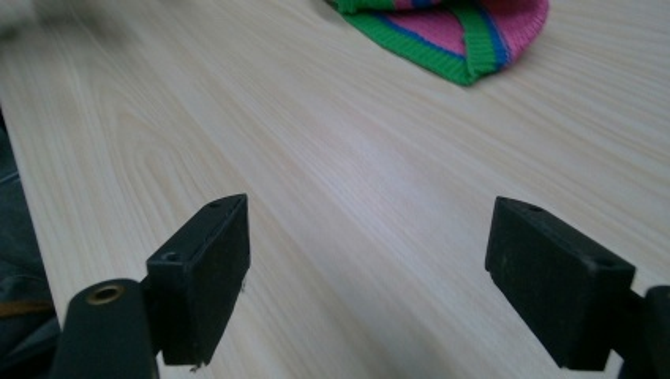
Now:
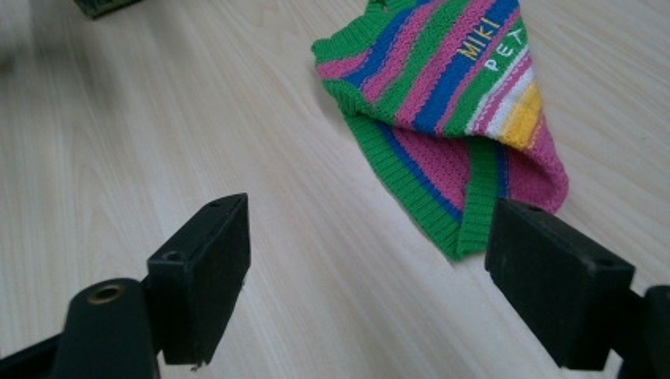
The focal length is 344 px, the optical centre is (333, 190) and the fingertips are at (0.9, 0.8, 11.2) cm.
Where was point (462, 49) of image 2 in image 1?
out of view
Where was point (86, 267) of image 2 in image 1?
[119, 162]
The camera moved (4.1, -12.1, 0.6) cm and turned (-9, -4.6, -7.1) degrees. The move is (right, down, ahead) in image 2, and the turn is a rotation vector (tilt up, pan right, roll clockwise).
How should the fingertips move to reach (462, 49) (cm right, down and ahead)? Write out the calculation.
Match in image 1: out of view, so can't triangulate
Estimated depth ≈ 24.0 cm
Right of the camera = (x - centre x) * depth / focal length = (462 - 333) * 24.0 / 344 = 9.0 cm
Down from the camera = (y - centre y) * depth / focal length = (49 - 190) * 24.0 / 344 = -9.8 cm
Offset = (right, down, depth) - fingertips = (9.0, -9.8, 24.0) - (0.9, 0.8, 11.2) = (8.1, -10.6, 12.8) cm
Would the fingertips close on that exact spot? no
